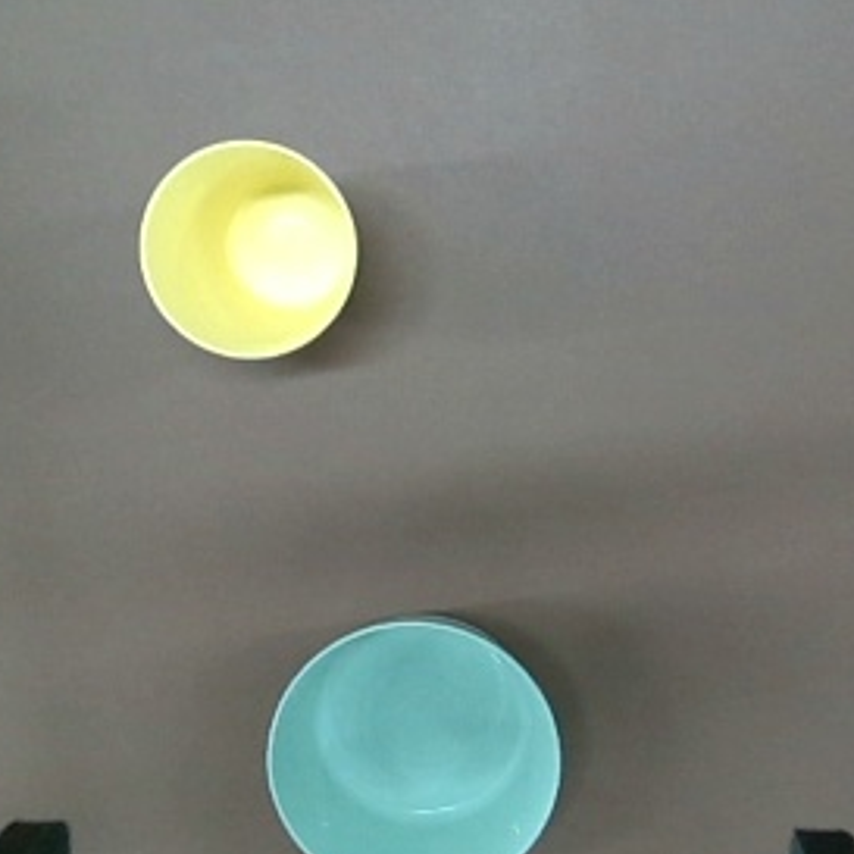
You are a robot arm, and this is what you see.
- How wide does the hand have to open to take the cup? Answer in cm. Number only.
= 8.8
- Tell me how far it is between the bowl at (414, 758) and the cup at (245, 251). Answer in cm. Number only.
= 23.6
